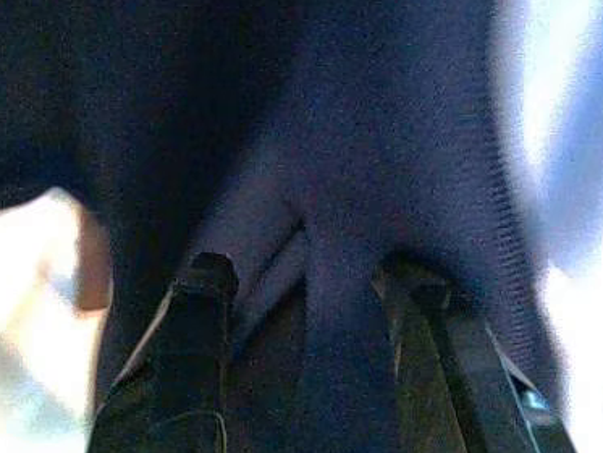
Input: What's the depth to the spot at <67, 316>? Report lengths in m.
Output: 0.869 metres
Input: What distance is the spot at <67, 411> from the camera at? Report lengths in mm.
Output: 794 millimetres
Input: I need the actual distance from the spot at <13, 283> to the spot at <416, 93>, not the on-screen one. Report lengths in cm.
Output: 89.6 centimetres
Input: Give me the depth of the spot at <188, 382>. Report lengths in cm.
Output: 7.2 centimetres
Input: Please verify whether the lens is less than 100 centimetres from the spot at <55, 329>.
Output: Yes
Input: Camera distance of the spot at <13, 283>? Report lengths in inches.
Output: 34.6 inches
